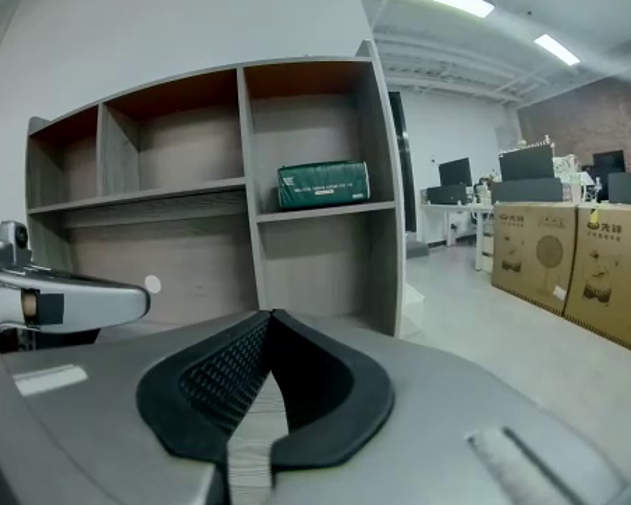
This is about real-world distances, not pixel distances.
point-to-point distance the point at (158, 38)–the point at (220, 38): 7.9 inches
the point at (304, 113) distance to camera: 16.4 inches
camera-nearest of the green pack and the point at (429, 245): the green pack
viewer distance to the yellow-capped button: no yellow-capped button in view
